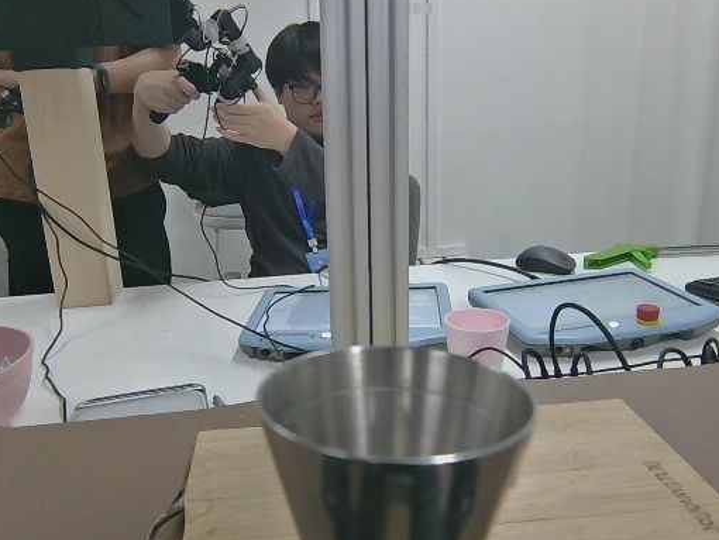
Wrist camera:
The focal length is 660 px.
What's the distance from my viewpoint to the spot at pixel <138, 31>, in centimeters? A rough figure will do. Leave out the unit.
100
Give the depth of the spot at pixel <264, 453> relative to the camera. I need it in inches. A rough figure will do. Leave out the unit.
18
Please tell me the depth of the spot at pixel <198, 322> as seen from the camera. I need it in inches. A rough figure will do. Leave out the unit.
41
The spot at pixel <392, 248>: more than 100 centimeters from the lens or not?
No
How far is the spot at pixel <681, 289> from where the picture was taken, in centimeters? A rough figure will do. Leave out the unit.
109
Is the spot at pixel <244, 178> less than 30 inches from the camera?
No
